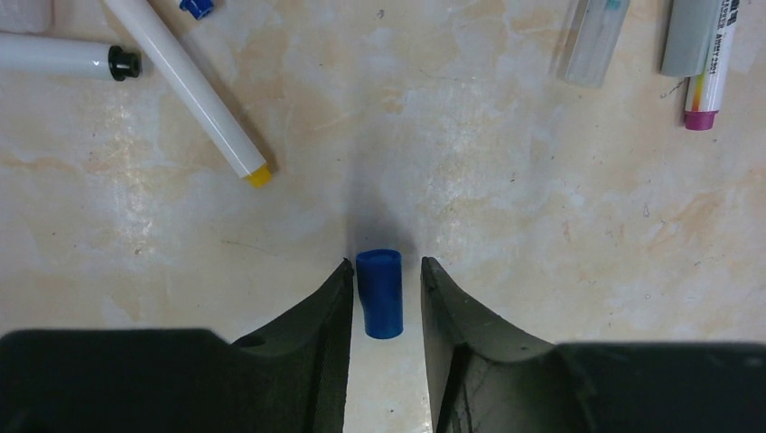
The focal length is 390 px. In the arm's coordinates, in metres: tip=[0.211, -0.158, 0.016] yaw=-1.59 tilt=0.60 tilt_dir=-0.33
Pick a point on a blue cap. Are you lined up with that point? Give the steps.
Blue cap: at (378, 262)
Where the gripper would land if it went straight down: (389, 267)
Offset right in the image: about -0.005 m
Offset up in the image: about 0.006 m
Image right, in the arm's axes = (cos(yaw), sin(yaw)) = (cos(-1.59), sin(-1.59)) = (-0.019, -1.000)
Image up, in the arm's axes = (-sin(yaw), cos(yaw)) = (1.000, -0.019)
Move = offset right * image right + offset up * image up = -0.005 * (-0.019, -1.000) + 0.006 * (1.000, -0.019) = (0.006, 0.005) m
New position = tip + move = (0.211, -0.158) + (0.006, 0.005) = (0.217, -0.153) m
Length of the move = sqrt(0.006^2 + 0.005^2) = 0.008 m
Lined up (within 0.02 m)? 0.008 < 0.02, so yes
